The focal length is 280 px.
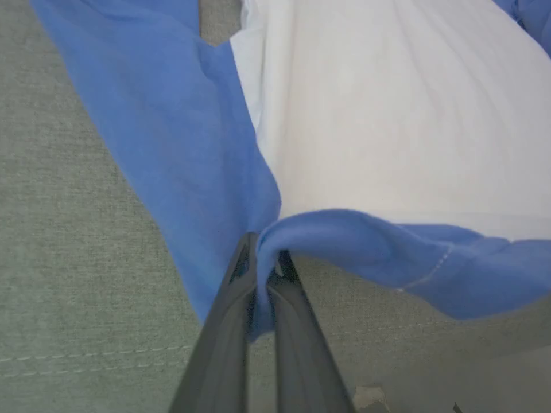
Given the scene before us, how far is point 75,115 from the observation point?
12.7 cm

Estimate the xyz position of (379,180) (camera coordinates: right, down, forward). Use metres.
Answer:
(0.066, -0.016, 0.181)

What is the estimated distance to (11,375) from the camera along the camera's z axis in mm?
100

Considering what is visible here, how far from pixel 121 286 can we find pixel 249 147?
0.293 feet

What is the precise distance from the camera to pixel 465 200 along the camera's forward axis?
19.9cm

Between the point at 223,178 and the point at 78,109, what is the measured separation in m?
0.075

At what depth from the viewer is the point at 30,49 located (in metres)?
0.130

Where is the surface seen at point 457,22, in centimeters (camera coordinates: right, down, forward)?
(17.1, -17.4, 25.6)

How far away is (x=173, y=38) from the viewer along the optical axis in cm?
15.2

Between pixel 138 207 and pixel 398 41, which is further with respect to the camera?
pixel 398 41

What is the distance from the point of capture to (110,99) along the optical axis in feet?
0.451

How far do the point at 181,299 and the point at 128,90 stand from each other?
0.354 feet

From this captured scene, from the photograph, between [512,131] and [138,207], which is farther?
[512,131]

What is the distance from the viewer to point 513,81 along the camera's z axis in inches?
9.92

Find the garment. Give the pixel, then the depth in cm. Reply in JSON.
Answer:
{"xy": [421, 114], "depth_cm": 20.6}

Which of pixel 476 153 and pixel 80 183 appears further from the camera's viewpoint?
pixel 476 153

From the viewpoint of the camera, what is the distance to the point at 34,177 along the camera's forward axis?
0.115 meters

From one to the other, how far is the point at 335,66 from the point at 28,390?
23.4cm
